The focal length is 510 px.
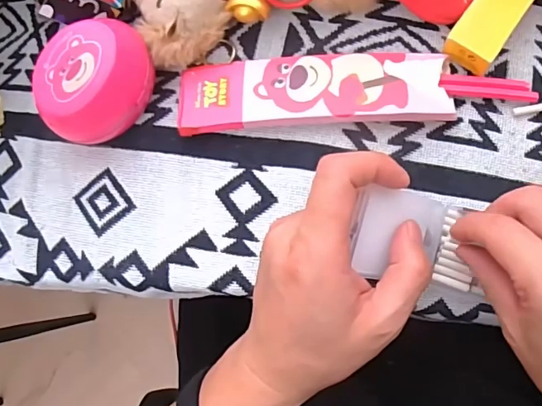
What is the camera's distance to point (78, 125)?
0.304 metres

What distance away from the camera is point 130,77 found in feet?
1.000

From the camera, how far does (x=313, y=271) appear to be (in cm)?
24.0

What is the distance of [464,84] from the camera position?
1.016 ft

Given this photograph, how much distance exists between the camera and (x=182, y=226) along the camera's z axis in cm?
33.6

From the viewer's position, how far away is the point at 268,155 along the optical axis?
332mm

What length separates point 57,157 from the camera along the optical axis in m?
0.352

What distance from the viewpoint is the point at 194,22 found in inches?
12.23

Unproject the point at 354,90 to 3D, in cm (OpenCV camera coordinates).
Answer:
(4.9, -7.1, 31.2)

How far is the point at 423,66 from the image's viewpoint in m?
0.310
